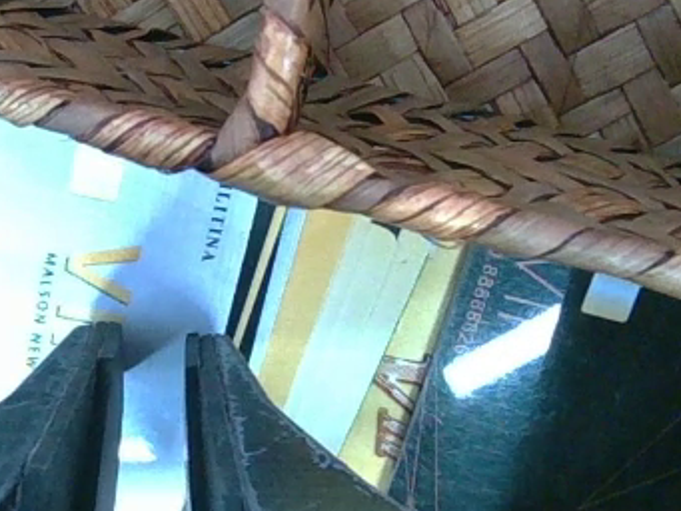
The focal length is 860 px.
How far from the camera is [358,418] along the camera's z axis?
170 millimetres

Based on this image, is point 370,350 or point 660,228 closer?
point 660,228

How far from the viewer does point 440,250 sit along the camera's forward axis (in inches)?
6.24

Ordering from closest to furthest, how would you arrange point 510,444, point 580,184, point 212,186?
point 580,184, point 212,186, point 510,444

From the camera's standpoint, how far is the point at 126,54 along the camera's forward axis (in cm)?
12.4

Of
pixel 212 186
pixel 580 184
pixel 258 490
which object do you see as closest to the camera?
pixel 258 490

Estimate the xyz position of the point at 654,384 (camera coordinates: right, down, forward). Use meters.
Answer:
(0.055, 0.023, 0.168)

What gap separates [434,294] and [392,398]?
22mm

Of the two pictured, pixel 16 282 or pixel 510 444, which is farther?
pixel 510 444

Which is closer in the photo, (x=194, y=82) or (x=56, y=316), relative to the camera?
(x=194, y=82)

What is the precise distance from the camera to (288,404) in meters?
0.16

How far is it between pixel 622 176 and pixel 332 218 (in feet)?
0.15

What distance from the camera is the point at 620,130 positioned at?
0.514 ft

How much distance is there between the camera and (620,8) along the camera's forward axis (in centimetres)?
15.0

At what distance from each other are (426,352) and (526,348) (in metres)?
0.02

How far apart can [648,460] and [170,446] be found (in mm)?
89

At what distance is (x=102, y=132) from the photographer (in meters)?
0.08

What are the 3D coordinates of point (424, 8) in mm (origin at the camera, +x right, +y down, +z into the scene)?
(14, -43, 150)

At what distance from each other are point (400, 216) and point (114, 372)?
0.06 metres

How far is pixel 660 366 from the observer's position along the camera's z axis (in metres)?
0.17

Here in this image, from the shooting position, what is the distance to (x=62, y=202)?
144 millimetres

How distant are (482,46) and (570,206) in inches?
2.68

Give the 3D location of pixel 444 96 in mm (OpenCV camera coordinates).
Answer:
(18, -28, 155)
